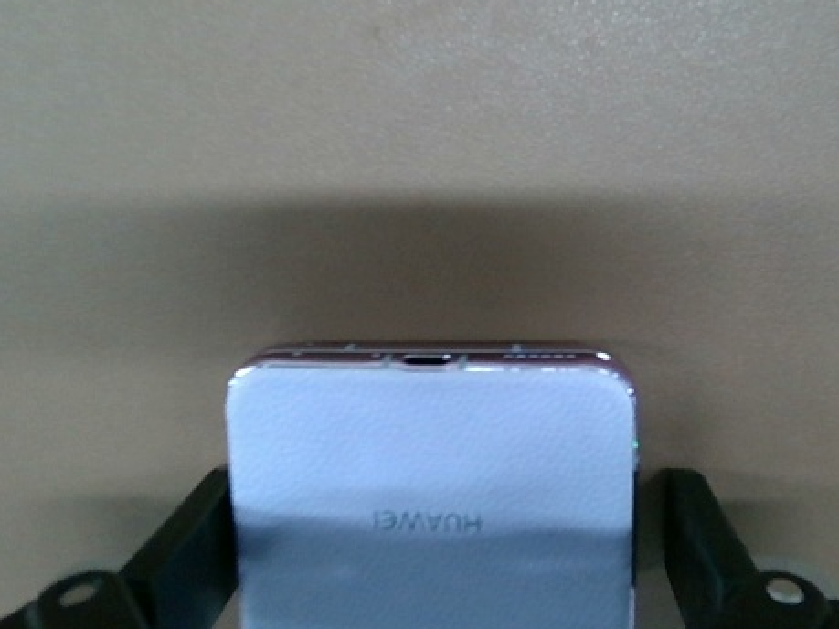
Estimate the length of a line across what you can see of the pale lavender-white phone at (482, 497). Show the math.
True size ≈ 7.1 cm
Edges: (233, 497), (633, 497)
Size in pixels = 633 − 233 = 400 px
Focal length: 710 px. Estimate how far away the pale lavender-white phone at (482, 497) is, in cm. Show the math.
Depth = focal length × true size ÷ size in pixels = 710 × 7.1 ÷ 400 = 12.6 cm
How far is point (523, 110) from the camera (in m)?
0.133
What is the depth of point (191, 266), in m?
0.138
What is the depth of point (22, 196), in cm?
13.6
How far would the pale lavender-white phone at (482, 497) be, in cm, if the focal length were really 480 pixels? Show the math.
Depth = focal length × true size ÷ size in pixels = 480 × 7.1 ÷ 400 = 8.5 cm
